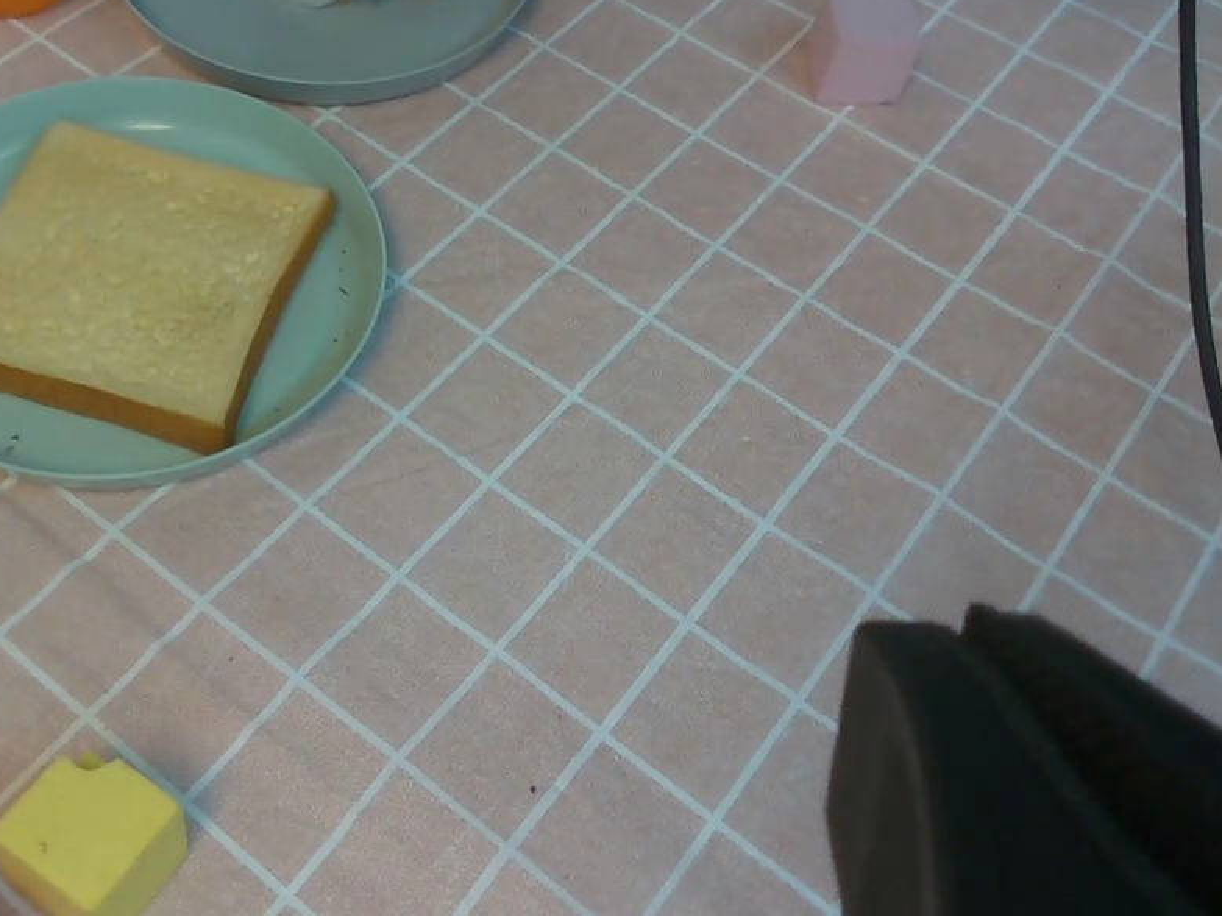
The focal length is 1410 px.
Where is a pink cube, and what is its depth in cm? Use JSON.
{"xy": [862, 44], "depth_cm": 57.1}
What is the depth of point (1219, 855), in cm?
8.4
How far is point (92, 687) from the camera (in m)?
0.425
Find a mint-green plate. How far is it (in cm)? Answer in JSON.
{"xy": [189, 117], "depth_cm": 55.8}
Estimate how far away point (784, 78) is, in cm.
60.6
